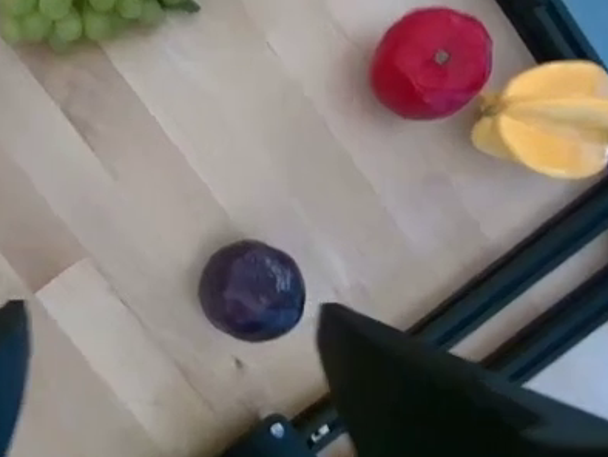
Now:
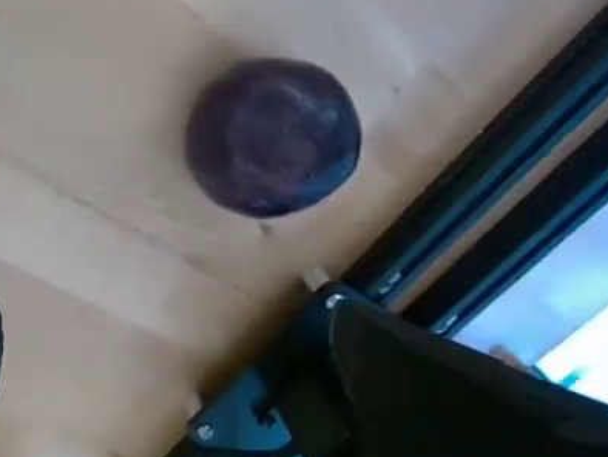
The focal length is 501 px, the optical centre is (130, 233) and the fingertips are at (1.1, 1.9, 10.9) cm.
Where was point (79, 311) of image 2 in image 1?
[93, 383]
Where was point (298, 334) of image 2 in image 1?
[244, 452]
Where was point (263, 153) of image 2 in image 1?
[245, 288]
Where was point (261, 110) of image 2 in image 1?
[249, 264]
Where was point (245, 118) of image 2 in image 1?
[239, 266]
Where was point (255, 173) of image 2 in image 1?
[239, 299]
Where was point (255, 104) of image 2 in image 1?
[247, 260]
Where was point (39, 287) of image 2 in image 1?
[73, 353]
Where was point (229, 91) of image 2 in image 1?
[233, 251]
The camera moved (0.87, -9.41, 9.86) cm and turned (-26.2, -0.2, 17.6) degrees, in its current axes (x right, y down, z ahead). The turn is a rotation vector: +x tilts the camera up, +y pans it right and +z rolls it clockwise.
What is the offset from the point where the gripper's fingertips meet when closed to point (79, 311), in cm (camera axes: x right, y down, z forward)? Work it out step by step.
In image 1: (93, 383)
Lens distortion: small
Corrected for the turn = (93, 383) rotated by (26.2, 0.2, -17.6) degrees = (107, 156)
Parallax in y = 156 - 311 = -155 px
Pixels from centre = 156 - 233 = -77 px
Depth = (focal length * move down - pixels from centre * move ahead) / parallax = (501 * (-9.41) - (-77) * 9.86) / (-155) = (-4714.41 - (-759.22)) / (-155) = -3955.19 / (-155) = 25.5 cm
Right of the camera = (x - centre x) * depth / focal length = (79 - 130) * 25.5 / 501 = -2.6 cm
Down from the camera = (y - centre y) * depth / focal length = (311 - 233) * 25.5 / 501 = 4.0 cm
Offset = (right, down, depth) - fingertips = (-2.6, 4.0, 25.5) - (1.1, 1.9, 10.9) = (-3.7, 2.1, 14.6) cm
Between the fingers? no
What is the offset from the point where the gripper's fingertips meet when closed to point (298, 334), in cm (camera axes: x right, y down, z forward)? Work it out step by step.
In image 1: (244, 452)
Lens distortion: small
Corrected for the turn = (244, 452) rotated by (26.2, 0.2, -17.6) degrees = (261, 173)
Parallax in y = 173 - 334 = -161 px
Pixels from centre = 173 - 233 = -60 px
Depth = (focal length * move down - pixels from centre * move ahead) / parallax = (501 * (-9.41) - (-60) * 9.86) / (-161) = (-4714.41 - (-591.6)) / (-161) = -4122.81 / (-161) = 25.6 cm
Right of the camera = (x - centre x) * depth / focal length = (298 - 130) * 25.6 / 501 = 8.6 cm
Down from the camera = (y - centre y) * depth / focal length = (334 - 233) * 25.6 / 501 = 5.2 cm
Offset = (right, down, depth) - fingertips = (8.6, 5.2, 25.6) - (1.1, 1.9, 10.9) = (7.5, 3.3, 14.7) cm
Between the fingers? no
